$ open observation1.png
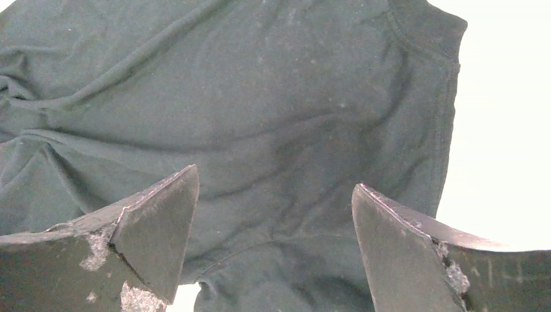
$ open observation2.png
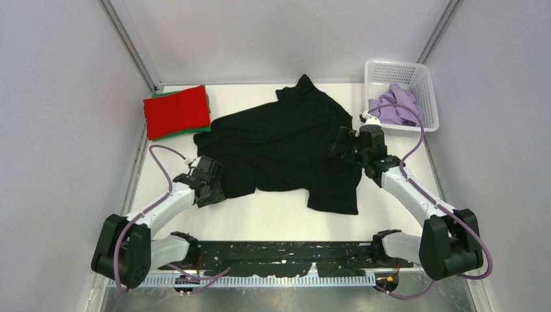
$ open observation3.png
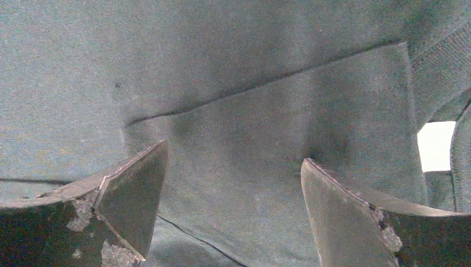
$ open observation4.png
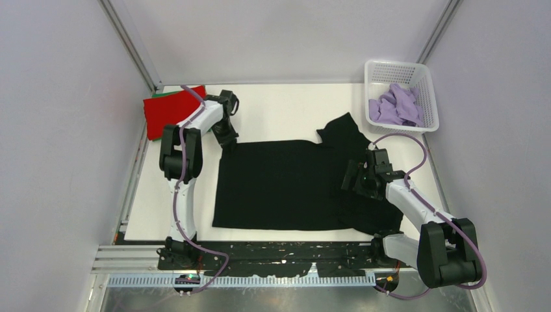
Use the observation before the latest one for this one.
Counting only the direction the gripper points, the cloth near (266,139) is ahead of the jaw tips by 0.01 m.
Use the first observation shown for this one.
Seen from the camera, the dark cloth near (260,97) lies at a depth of 0.27 m.
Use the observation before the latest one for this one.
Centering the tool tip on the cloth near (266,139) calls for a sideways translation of 0.02 m right.
